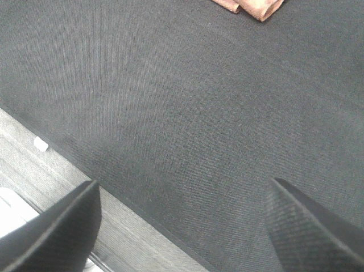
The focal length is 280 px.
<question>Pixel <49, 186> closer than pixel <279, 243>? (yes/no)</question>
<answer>no</answer>
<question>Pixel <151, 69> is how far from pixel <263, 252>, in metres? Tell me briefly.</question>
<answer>That's roughly 0.237 m.</answer>
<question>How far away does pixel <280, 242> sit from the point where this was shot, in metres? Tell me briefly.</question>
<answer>0.107 m.</answer>
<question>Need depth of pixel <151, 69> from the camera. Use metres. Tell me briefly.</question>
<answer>That's 0.353 m.</answer>
